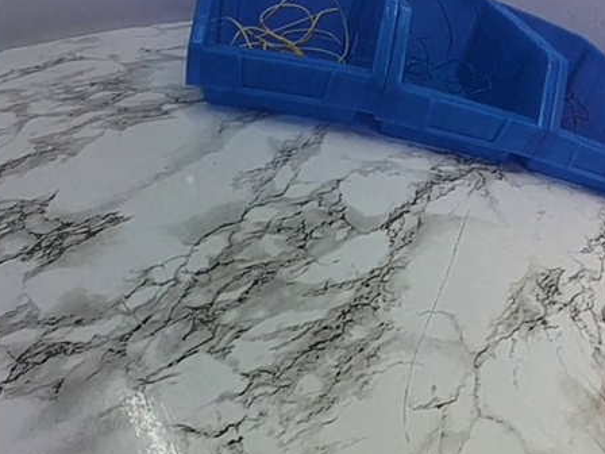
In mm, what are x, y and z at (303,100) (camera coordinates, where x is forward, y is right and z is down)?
(348, 0, -99)

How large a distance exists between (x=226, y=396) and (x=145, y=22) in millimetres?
495

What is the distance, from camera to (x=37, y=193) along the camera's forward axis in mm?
263

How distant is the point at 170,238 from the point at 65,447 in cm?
13.2

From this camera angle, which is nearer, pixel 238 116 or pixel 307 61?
pixel 307 61

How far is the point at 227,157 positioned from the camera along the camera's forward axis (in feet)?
1.057

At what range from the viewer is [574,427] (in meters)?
0.207

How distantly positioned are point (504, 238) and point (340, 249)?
13.3cm

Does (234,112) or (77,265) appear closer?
(77,265)

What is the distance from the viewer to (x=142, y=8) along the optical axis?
504 millimetres

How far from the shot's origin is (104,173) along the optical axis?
0.943 feet

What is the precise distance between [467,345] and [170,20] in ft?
1.710

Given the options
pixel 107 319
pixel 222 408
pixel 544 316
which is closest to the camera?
pixel 222 408

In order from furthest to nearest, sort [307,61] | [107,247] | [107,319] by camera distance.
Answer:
[307,61], [107,247], [107,319]

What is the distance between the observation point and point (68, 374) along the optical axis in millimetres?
184

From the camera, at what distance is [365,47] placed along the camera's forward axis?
14.79 inches

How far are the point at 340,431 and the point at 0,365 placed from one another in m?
0.165

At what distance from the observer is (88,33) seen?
48.1 centimetres

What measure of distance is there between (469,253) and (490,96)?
0.232 metres

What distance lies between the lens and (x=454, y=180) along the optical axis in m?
0.360

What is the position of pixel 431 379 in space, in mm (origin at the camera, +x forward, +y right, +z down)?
(219, 66, 78)

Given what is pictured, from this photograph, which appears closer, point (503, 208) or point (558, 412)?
point (558, 412)

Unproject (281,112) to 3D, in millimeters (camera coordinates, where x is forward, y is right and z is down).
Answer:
(378, -18, -96)
